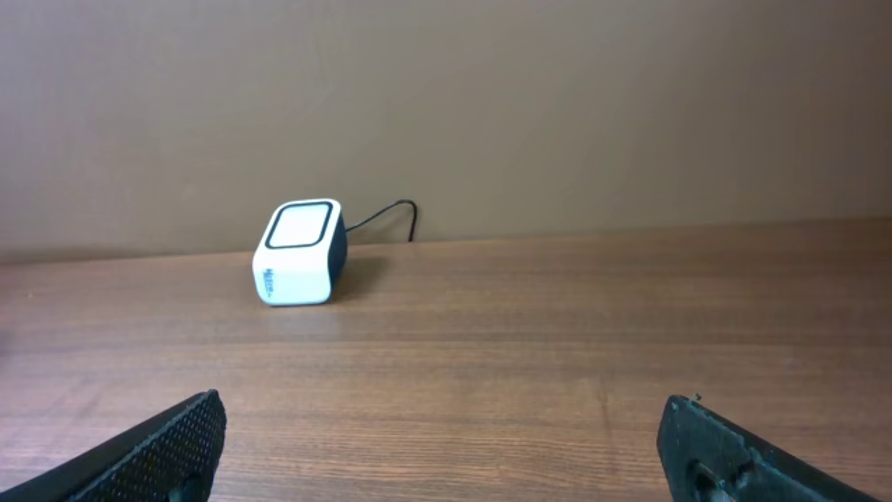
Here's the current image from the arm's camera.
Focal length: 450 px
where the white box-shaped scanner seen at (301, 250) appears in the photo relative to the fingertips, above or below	above
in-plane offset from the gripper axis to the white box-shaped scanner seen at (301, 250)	left 6.2 inches; down 5.4 inches
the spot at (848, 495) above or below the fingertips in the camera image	below
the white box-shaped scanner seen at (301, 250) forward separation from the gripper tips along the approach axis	15.1 inches
